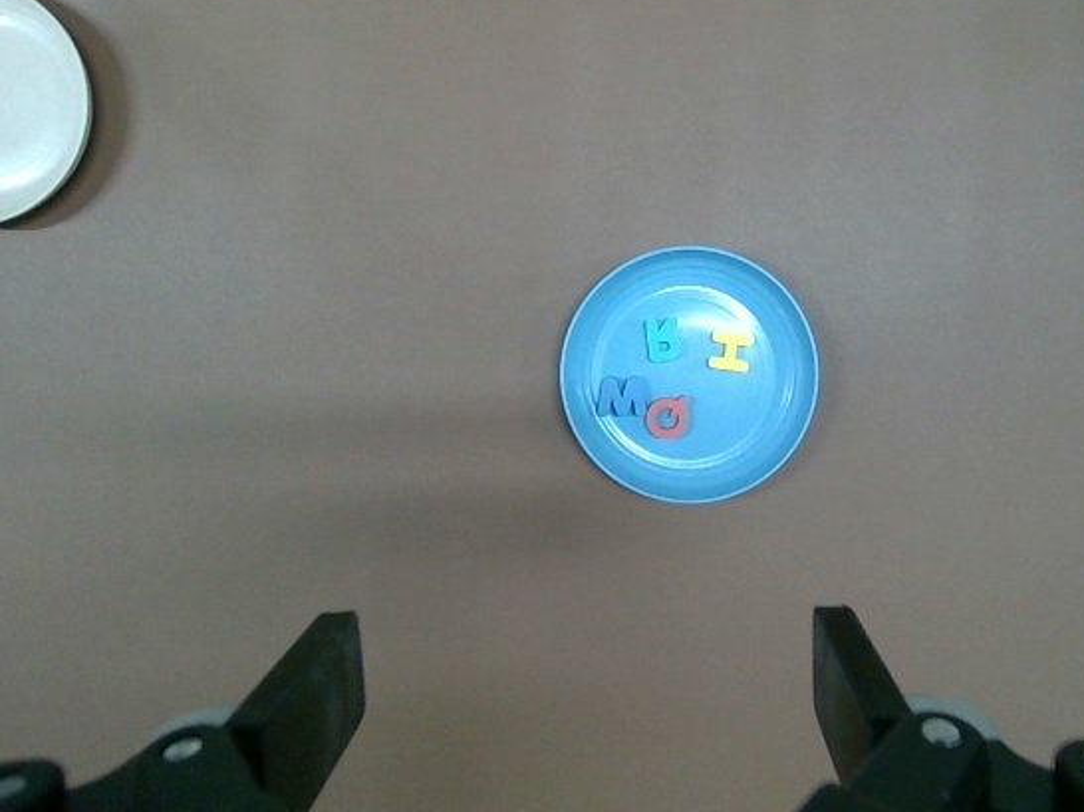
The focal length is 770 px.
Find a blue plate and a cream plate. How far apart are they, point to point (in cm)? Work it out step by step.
Blue plate: pixel (765, 435), depth: about 60.0 cm
Cream plate: pixel (32, 98), depth: about 63.3 cm
Offset across the image: about 66.3 cm
Depth offset = 63.3 - 60.0 = 3.3 cm
Total distance = sqrt(offset across the image^2 + depth offset^2) = sqrt(66.3^2 + 3.3^2) = 66.4 cm
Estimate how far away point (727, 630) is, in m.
0.614
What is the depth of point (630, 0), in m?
0.612
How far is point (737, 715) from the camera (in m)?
0.615
